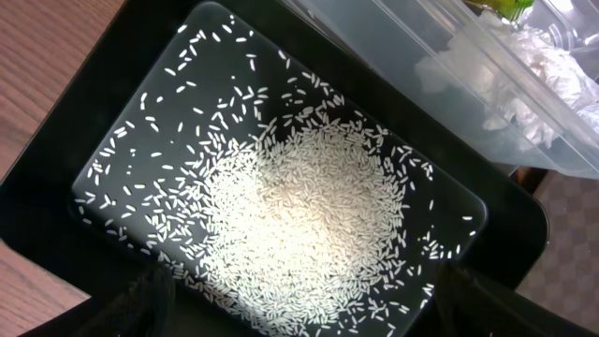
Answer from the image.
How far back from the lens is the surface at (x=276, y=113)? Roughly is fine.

About 0.20 meters.

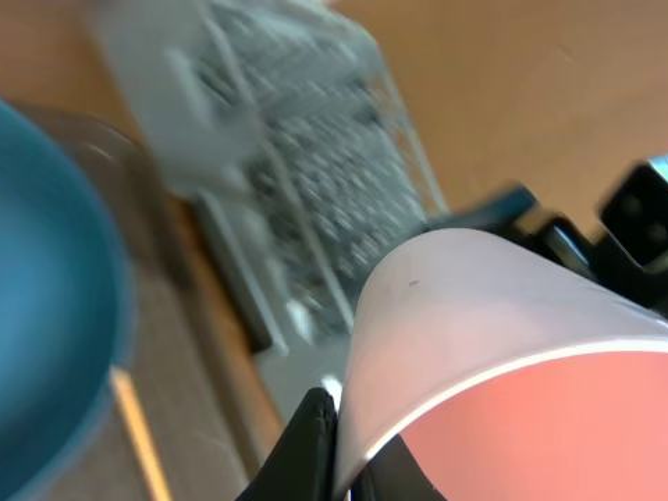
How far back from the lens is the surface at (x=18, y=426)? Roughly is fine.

About 0.21 meters.

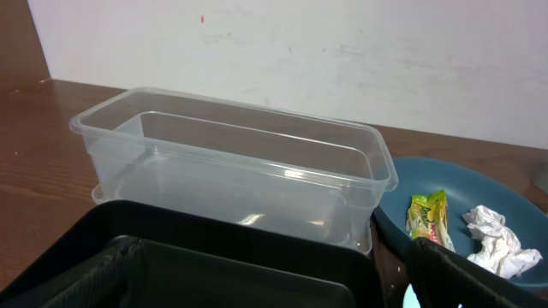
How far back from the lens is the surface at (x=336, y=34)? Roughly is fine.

About 0.52 meters.

